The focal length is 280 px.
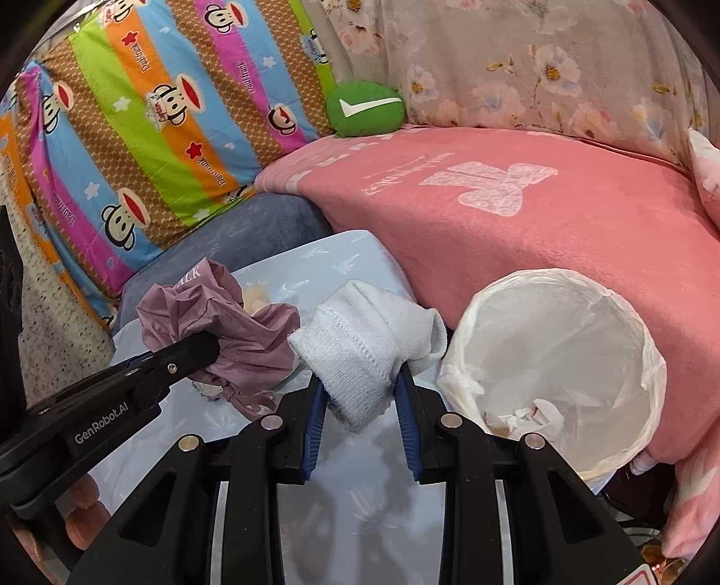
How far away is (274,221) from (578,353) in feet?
2.602

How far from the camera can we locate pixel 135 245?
75.4 cm

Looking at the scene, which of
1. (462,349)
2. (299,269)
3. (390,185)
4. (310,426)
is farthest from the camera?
(390,185)

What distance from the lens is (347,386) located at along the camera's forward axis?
10.3 centimetres

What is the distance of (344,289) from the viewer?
0.391 feet

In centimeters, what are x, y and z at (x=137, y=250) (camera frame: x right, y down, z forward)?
(-82.8, -19.3, 76.7)

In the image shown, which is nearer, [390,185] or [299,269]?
[299,269]

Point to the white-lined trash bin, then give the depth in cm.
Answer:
(558, 360), 33.8 cm

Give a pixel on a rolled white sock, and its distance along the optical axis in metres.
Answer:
(360,351), 0.102 metres

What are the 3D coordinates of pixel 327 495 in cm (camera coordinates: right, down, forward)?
(-2.9, 16.4, 19.5)

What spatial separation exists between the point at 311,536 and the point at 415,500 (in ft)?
0.302

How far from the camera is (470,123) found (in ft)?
2.843

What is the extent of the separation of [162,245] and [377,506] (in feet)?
3.557

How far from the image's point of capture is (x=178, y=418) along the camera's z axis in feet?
0.946

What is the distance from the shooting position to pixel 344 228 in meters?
0.700

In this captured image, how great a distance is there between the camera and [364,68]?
0.943 m

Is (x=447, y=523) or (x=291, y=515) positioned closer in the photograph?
(x=447, y=523)

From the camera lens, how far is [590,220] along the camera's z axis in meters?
0.302

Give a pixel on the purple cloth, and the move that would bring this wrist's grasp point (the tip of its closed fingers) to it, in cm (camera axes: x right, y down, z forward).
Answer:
(225,324), offset (-7.1, -2.5, 0.1)

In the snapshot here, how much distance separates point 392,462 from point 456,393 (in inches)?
3.16

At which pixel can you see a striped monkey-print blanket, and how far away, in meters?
(157, 113), 0.589 meters
